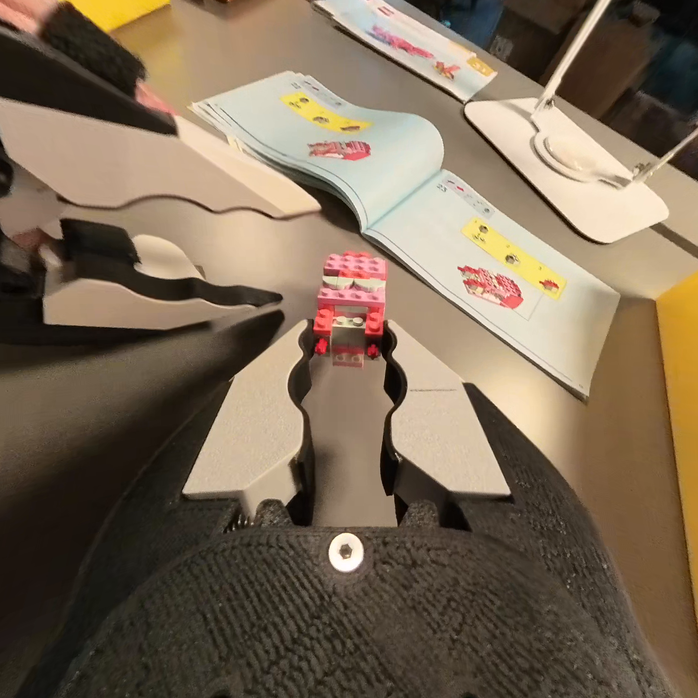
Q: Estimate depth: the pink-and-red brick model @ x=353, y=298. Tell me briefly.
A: About 5.4 in from the camera.
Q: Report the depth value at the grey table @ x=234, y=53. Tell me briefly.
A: It's about 11.6 in away.
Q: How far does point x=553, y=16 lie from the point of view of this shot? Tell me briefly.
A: Approximately 73.9 in.
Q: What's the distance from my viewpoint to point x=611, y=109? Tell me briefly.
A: Around 80.6 in.
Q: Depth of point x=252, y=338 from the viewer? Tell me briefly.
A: Roughly 6.8 in.
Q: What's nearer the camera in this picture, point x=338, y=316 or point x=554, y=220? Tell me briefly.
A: Point x=338, y=316 is in front.
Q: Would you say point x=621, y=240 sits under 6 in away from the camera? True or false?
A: False.
